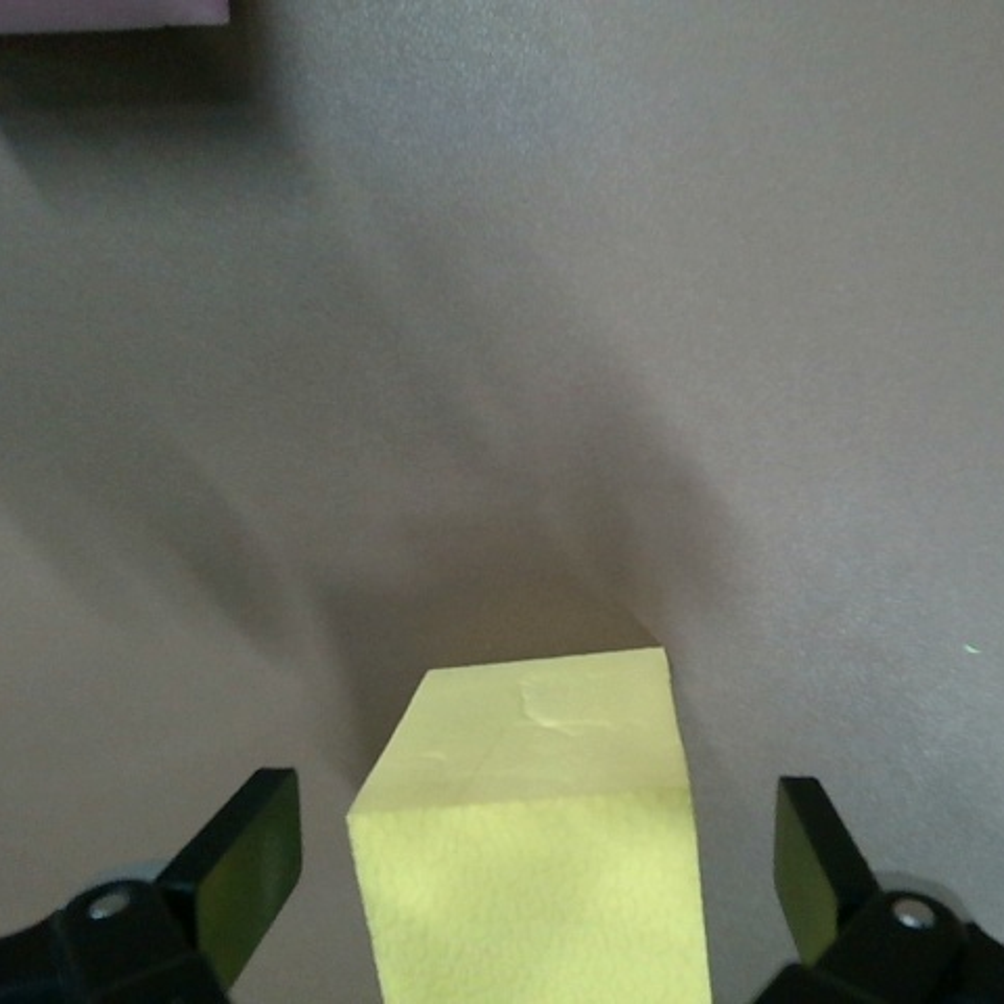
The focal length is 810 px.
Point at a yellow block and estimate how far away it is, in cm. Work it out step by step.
Position in the image: (521, 820)
Edge pixels: (355, 857), (693, 824)
Span in the image = sqrt((693 - 355)^2 + (857 - 824)^2) = 340 px
Actual span ≈ 5.6 cm
Distance from the camera = focal length * actual span / span in the image = 810 * 5.6 / 340 = 13.3 cm
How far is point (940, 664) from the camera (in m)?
0.20
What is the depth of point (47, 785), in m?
0.21
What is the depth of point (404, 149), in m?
0.18
